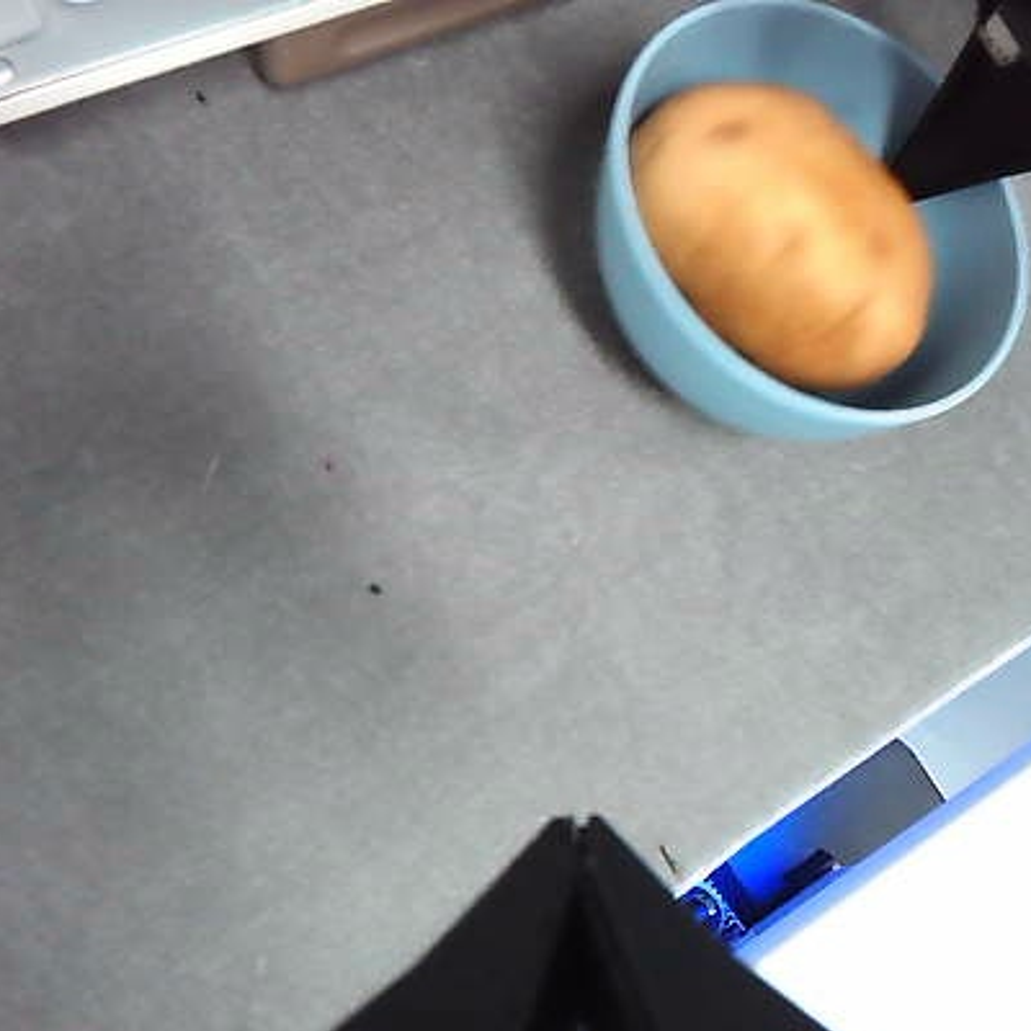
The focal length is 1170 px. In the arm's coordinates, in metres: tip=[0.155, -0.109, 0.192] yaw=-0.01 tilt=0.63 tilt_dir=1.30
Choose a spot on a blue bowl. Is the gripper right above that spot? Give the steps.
Blue bowl: pixel (818, 50)
Spot straight below the gripper: (448, 910)
Gap right in the picture ≈ 0.091 m
Gap up in the picture ≈ 0.226 m
Picture right, in the arm's axes = (cos(yaw), sin(yaw)) = (cos(-0.01), sin(-0.01)) = (1.000, -0.010)
Picture up, in the arm's axes = (-sin(yaw), cos(yaw)) = (0.010, 1.000)
Move = gap right · picture right + gap up · picture up = 0.091 · (1.000, -0.010) + 0.226 · (0.010, 1.000) = (0.093, 0.225) m
New position = tip + move = (0.155, -0.109) + (0.093, 0.225) = (0.248, 0.116) m
Distance to move = √(0.093² + 0.225²) = 0.243 m
Lined up (within 0.02 m)? 0.243 ≥ 0.02, so no
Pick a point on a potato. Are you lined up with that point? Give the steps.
Potato: pixel (782, 230)
Spot straight below the gripper: (448, 910)
Gap right in the picture ≈ 0.075 m
Gap up in the picture ≈ 0.165 m
Picture right, in the arm's axes = (cos(yaw), sin(yaw)) = (cos(-0.01), sin(-0.01)) = (1.000, -0.010)
Picture up, in the arm's axes = (-sin(yaw), cos(yaw)) = (0.010, 1.000)
Move = gap right · picture right + gap up · picture up = 0.075 · (1.000, -0.010) + 0.165 · (0.010, 1.000) = (0.077, 0.164) m
New position = tip + move = (0.155, -0.109) + (0.077, 0.164) = (0.232, 0.055) m
Distance to move = √(0.077² + 0.164²) = 0.181 m
Lined up (within 0.02 m)? 0.181 ≥ 0.02, so no
